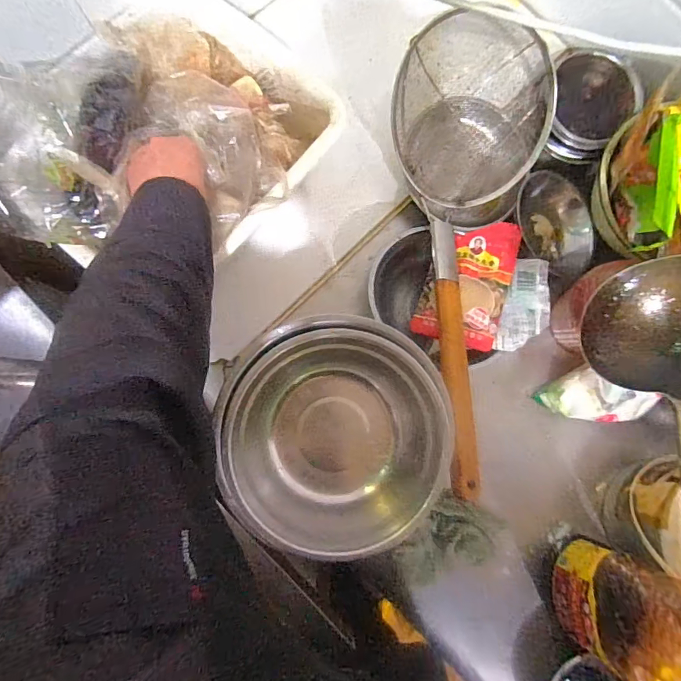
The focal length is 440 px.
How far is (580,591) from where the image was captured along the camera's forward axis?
556mm

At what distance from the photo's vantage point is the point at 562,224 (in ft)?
2.29

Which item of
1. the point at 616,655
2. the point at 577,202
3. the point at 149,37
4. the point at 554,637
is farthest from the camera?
the point at 577,202

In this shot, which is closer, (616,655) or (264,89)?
(616,655)

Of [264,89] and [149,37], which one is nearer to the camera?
[149,37]

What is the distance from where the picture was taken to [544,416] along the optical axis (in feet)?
2.24

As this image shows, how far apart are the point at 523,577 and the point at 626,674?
0.16 meters

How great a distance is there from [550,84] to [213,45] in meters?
0.49

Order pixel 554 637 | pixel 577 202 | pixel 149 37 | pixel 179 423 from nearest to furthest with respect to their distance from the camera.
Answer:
pixel 179 423 < pixel 149 37 < pixel 554 637 < pixel 577 202

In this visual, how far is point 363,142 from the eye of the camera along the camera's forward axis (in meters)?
0.69

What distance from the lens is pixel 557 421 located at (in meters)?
0.68

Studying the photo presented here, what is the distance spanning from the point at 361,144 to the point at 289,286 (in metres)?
0.27

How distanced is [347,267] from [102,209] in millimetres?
345

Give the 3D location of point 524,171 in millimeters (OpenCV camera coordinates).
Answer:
(287, -263, 686)

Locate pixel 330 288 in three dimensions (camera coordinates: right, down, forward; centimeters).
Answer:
(-1.5, -8.1, 68.1)

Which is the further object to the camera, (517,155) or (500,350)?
(517,155)

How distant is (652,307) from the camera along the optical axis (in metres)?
0.39

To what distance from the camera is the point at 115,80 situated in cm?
47.1

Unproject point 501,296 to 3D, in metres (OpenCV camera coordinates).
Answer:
(0.227, -0.063, 0.619)

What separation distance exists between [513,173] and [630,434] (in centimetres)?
44.3

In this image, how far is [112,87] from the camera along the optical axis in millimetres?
468

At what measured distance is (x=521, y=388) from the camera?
0.69m

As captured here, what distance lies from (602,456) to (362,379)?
0.43m
